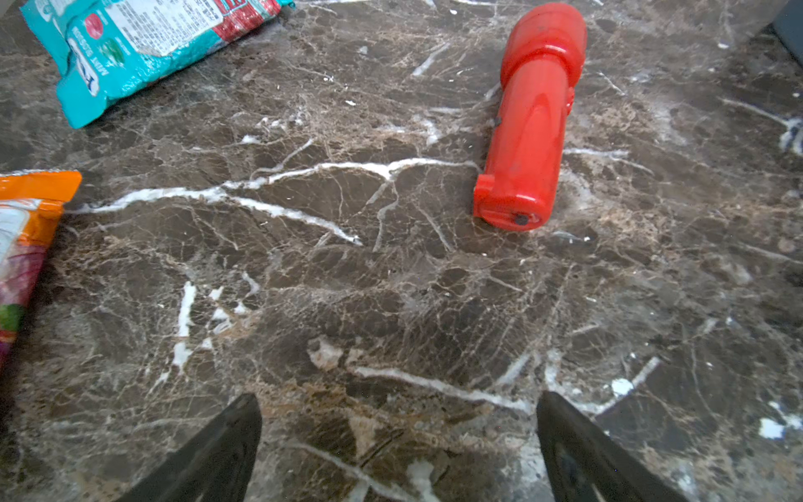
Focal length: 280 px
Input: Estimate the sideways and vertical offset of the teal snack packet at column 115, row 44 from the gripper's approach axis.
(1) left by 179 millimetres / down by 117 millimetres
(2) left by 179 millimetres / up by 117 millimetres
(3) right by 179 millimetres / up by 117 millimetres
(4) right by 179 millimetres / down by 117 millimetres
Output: 2
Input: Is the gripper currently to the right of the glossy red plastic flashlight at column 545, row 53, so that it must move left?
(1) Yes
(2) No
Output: 2
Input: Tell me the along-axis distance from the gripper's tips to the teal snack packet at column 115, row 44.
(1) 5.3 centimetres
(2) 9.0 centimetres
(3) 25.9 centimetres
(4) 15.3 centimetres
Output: 4
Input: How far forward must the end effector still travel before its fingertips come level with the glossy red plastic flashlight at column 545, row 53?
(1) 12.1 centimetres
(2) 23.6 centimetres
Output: 1
